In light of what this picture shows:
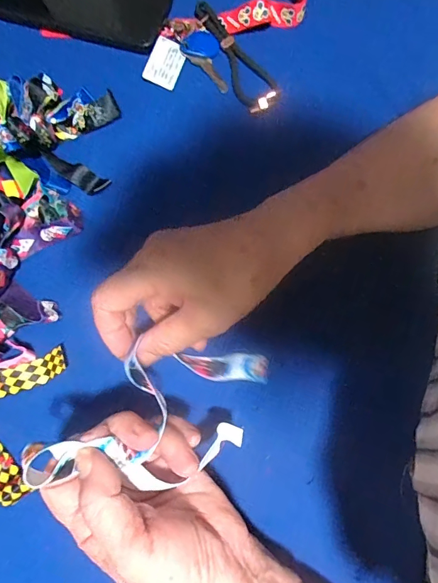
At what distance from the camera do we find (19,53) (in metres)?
0.418

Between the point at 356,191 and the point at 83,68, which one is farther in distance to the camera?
the point at 83,68

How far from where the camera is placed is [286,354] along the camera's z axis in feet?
1.123

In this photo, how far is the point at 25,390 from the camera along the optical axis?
1.082 ft

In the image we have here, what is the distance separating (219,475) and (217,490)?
0.137ft

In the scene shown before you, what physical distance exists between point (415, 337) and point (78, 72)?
403mm

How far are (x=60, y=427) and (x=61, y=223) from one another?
0.163 m

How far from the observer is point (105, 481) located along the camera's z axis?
0.223 metres

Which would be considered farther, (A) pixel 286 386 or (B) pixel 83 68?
(B) pixel 83 68

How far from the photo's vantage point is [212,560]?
22.6 cm

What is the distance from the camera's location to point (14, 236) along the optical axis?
1.147ft

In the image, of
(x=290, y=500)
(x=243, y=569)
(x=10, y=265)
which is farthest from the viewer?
(x=10, y=265)

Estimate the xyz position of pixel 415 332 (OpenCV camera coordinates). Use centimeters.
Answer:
(17.0, 3.6, 34.3)

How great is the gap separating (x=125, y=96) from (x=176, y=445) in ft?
1.056

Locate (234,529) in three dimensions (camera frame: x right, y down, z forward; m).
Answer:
(0.010, 0.146, 0.250)

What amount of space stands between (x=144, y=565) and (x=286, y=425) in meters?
0.148

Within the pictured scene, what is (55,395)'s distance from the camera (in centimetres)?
33.0

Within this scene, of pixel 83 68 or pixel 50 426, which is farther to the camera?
pixel 83 68

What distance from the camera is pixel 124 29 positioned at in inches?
16.37

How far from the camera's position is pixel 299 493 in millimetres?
305

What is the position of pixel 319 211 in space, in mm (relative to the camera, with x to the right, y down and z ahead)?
(66, -52, 263)

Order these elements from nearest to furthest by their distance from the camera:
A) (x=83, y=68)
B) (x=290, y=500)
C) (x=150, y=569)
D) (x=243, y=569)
(x=150, y=569)
(x=243, y=569)
(x=290, y=500)
(x=83, y=68)

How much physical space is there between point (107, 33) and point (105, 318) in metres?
0.309
